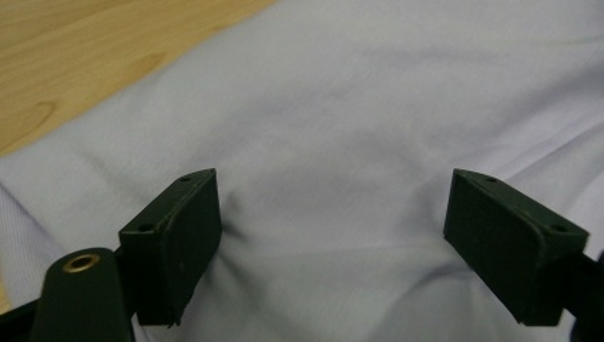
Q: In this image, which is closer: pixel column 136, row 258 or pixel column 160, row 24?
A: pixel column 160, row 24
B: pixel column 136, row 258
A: B
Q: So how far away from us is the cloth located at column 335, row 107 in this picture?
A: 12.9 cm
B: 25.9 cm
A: A
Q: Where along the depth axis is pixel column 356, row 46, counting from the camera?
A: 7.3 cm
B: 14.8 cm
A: B
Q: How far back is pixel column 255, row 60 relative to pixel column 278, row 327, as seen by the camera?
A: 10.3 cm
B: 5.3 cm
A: B
